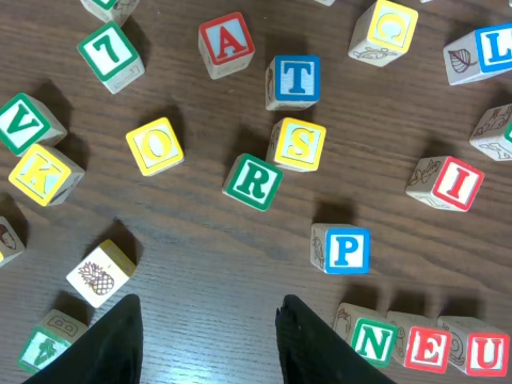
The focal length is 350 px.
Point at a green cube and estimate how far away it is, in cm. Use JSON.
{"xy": [253, 180], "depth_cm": 22.7}
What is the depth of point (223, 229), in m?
0.257
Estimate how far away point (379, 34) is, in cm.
22.8
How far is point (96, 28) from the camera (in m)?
0.248
